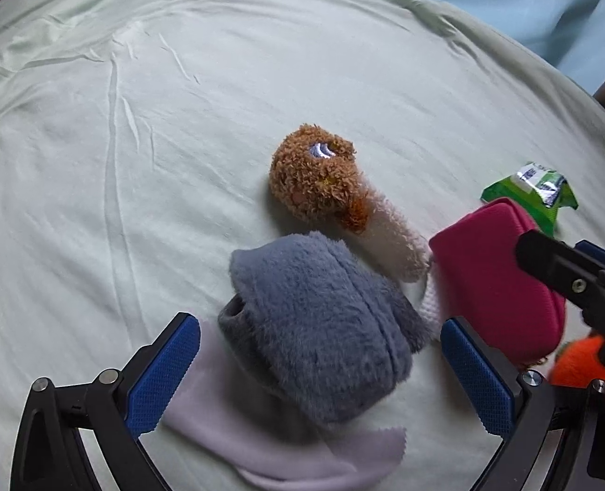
Estimate the camera's range to the brown plush toy at pixel (321, 179). (in m) Format: JSON -> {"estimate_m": 0.156}
Estimate the camera's range to the grey fluffy roll at pixel (316, 322). (in m) Format: JSON -> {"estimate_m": 0.091}
Estimate the camera's range to the lilac cloth at pixel (274, 452). (in m) Format: JSON -> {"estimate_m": 0.124}
Estimate the camera's range to the pale green bed sheet at pixel (87, 159). (in m) Format: JSON -> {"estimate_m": 0.189}
Estimate the camera's range to the surface at (143, 130). (in m) Format: JSON -> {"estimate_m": 0.204}
Estimate the camera's range to the surface at (435, 298). (in m) Format: JSON -> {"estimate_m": 0.161}
